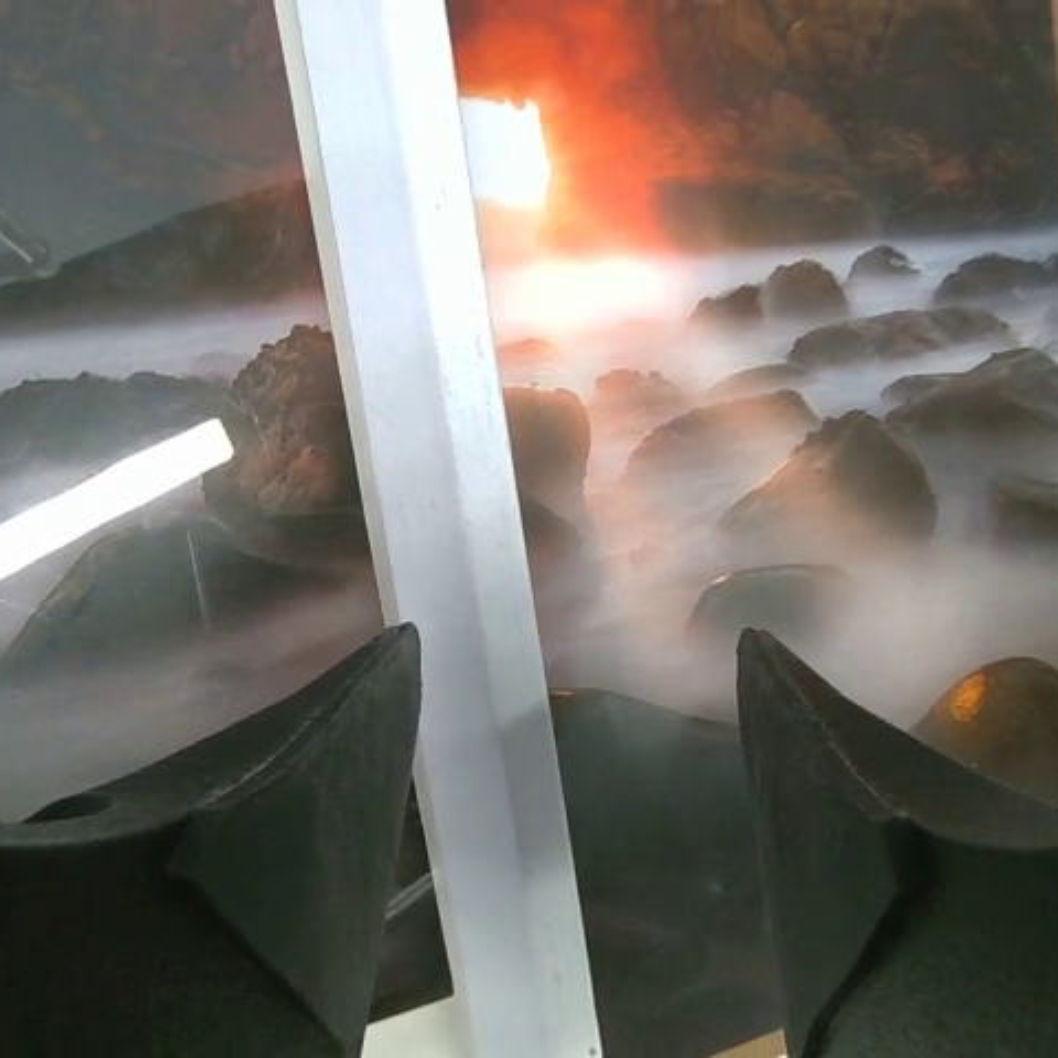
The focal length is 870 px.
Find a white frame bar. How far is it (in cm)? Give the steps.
Pixel: (369, 60)
Opposite edges: (371, 539), (519, 514)
Apparent span = √((519 − 371)² + (539 − 514)²) = 150 px
Physical span ≈ 3.1 cm
Depth = focal length × physical span / apparent span = 870 × 3.1 / 150 = 18.0 cm
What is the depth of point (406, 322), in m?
0.173
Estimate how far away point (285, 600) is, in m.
0.171
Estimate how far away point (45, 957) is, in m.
0.054
